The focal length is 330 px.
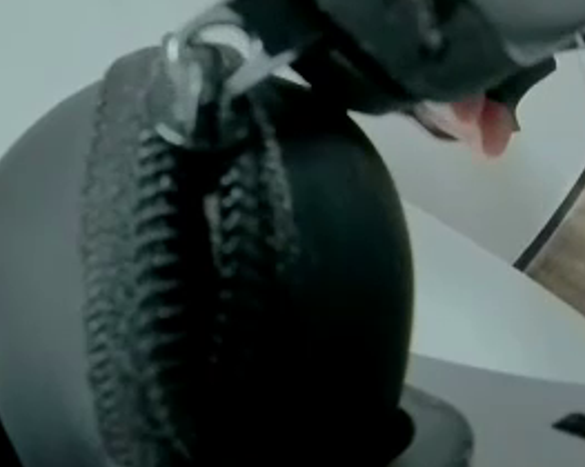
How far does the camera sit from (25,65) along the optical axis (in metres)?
0.39

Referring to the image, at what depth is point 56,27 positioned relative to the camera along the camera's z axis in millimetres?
385

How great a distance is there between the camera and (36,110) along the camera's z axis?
430mm

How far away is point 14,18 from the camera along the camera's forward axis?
34.7 centimetres

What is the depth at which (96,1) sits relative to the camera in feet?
1.29

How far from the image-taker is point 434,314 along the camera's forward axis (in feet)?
1.47

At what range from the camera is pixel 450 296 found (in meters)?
0.45

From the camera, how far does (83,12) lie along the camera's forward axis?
392mm
